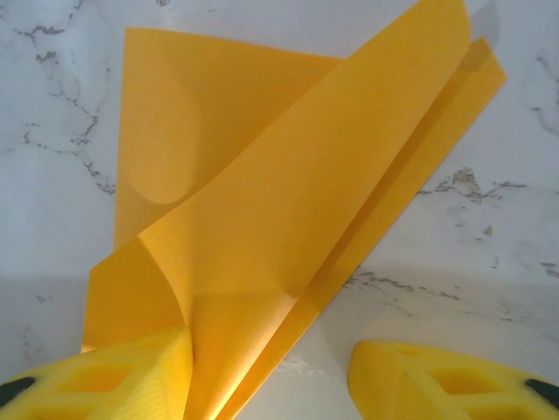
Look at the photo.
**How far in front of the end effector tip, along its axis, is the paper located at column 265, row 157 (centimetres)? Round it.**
1 cm

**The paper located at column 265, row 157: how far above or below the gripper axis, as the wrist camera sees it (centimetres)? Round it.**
up 5 cm

